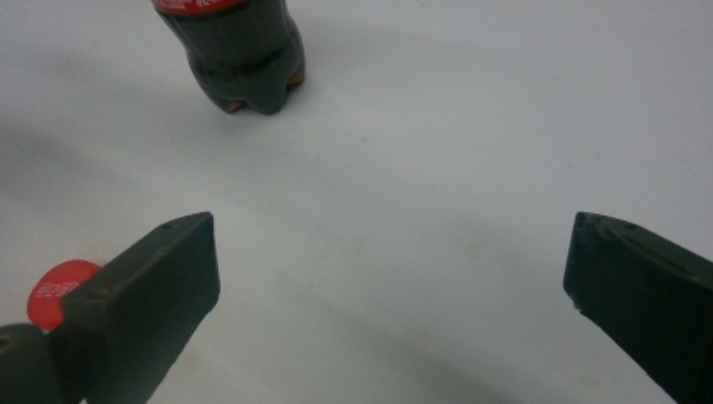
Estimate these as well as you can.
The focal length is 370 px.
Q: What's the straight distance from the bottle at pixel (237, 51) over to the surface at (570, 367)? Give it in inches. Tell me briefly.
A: The distance of the bottle at pixel (237, 51) from the surface at (570, 367) is about 7.4in.
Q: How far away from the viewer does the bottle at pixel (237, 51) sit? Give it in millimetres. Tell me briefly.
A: The camera is separated from the bottle at pixel (237, 51) by 173mm.
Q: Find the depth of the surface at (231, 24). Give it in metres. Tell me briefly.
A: The surface at (231, 24) lies at roughly 0.160m from the camera.
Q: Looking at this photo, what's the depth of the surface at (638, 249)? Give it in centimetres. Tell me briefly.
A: From the viewpoint of this photo, the surface at (638, 249) is 7.0cm away.
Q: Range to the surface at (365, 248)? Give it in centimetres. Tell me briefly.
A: In this image, the depth of the surface at (365, 248) is roughly 15.9cm.
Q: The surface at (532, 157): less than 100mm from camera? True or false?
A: False.
